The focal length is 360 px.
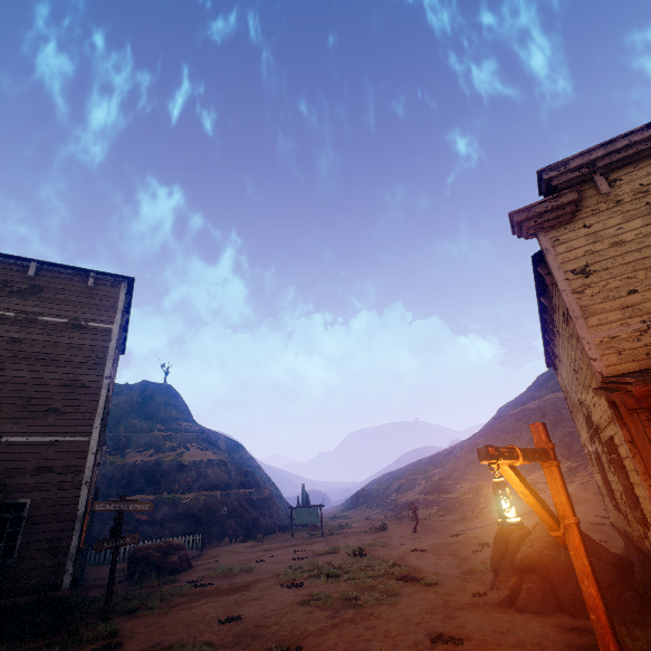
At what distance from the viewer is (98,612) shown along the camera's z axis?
36.8ft

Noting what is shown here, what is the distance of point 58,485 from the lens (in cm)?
1081

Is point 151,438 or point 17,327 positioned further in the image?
point 151,438

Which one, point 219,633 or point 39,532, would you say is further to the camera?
point 39,532

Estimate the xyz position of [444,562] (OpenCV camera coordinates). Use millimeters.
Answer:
(4830, 9546, 14367)

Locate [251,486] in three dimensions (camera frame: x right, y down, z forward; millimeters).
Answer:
(-7167, 15739, 35116)

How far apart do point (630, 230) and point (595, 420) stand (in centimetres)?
441

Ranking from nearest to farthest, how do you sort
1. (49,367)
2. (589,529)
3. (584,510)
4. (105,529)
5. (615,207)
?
(615,207) < (49,367) < (589,529) < (584,510) < (105,529)

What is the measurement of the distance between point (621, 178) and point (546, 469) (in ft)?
21.6

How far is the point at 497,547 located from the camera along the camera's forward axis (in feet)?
33.2

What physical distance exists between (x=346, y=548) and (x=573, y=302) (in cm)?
1778

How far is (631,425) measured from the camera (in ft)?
15.0

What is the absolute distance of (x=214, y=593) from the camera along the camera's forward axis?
12.3 m

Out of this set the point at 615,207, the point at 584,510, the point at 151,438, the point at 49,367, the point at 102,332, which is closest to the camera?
the point at 615,207

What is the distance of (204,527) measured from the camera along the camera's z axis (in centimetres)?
2673

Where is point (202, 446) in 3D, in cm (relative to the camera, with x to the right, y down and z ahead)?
(-1429, 1410, 4200)

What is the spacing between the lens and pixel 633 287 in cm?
659

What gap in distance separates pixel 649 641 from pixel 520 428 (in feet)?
124

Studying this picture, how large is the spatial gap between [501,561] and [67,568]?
12.1m

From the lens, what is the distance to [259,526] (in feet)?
100

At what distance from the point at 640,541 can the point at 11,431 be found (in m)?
16.7

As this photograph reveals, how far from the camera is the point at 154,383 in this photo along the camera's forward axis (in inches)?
2242
